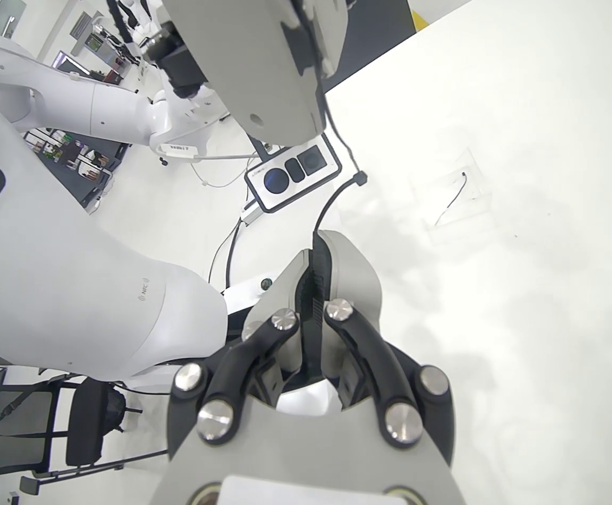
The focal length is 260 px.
Determine whether the spot at (287, 351) is positioned farther from the camera than the spot at (113, 420).
Answer:
No.
Checking: how far is the spot at (120, 244) from my camera right now? (Unit: centimeters)
Answer:
About 42.1 cm.
Can you see the table?
Answer:
Yes.
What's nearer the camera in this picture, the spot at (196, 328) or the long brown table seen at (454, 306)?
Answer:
I'd need a view that shows the long brown table, and this one doesn't.
